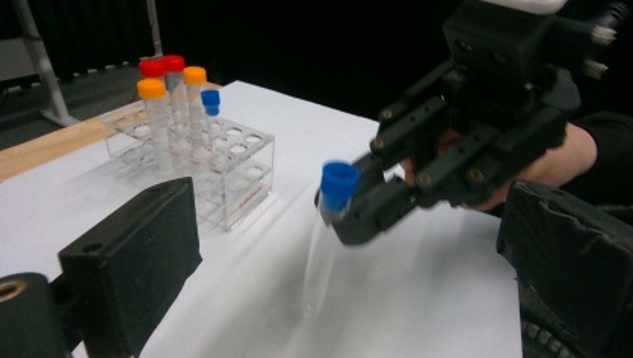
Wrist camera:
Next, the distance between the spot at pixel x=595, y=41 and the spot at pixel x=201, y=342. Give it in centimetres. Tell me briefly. Around 27.1 cm, point to point.
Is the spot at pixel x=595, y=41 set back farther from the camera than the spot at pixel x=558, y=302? yes
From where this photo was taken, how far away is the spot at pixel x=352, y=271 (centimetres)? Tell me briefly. Maybe 29.6 cm.
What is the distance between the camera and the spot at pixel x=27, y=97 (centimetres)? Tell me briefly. 174.3 cm, roughly.
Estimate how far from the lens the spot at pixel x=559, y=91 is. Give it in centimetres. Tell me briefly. Roughly 15.8 cm.
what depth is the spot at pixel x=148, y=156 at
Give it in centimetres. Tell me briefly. 35.4 cm or so.
